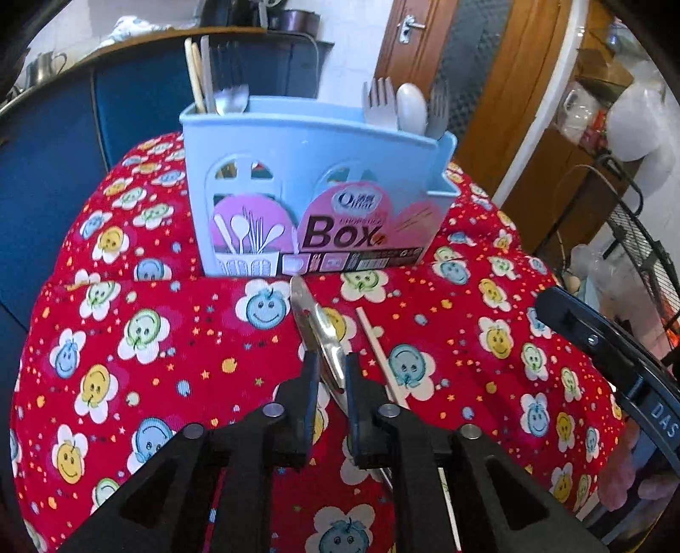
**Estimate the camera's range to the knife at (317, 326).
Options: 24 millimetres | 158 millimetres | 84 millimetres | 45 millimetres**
158 millimetres

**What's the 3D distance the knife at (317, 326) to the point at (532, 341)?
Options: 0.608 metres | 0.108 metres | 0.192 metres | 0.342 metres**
0.192 metres

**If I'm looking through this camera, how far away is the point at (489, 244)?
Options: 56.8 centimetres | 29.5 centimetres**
29.5 centimetres

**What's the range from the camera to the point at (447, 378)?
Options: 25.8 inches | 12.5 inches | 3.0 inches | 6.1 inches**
6.1 inches

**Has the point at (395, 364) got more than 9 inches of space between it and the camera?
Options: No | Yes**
No

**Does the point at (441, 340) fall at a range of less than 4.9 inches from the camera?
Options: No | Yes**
No

